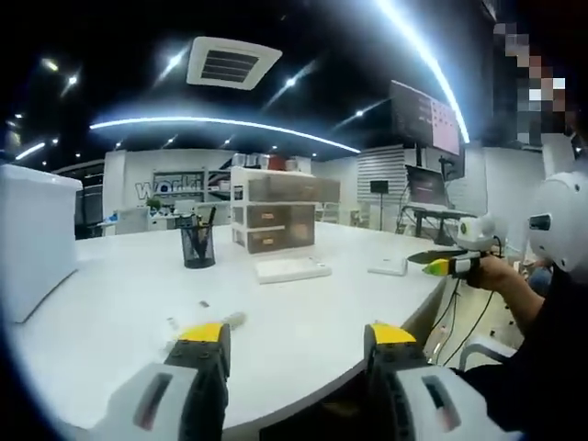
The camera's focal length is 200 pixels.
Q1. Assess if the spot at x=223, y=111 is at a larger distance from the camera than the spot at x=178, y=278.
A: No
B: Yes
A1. B

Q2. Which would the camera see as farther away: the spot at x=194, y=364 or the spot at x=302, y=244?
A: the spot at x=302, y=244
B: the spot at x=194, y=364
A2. A

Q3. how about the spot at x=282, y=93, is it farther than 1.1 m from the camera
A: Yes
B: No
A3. A

